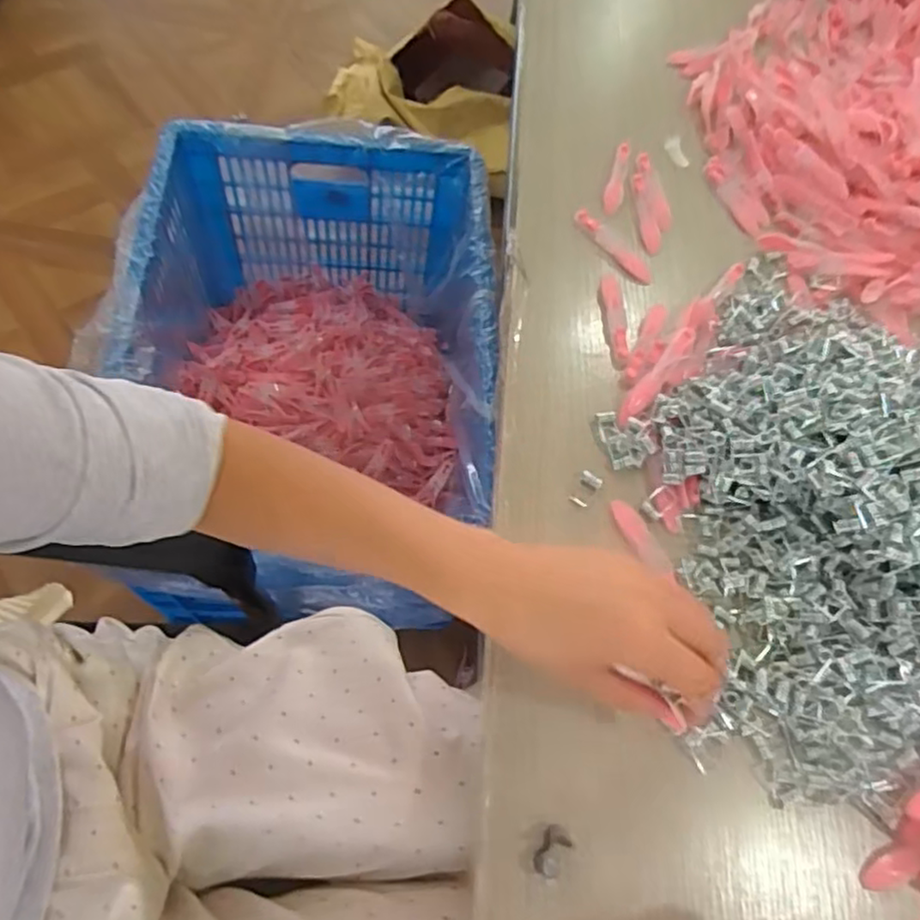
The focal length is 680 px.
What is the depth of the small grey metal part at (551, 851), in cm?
33.6
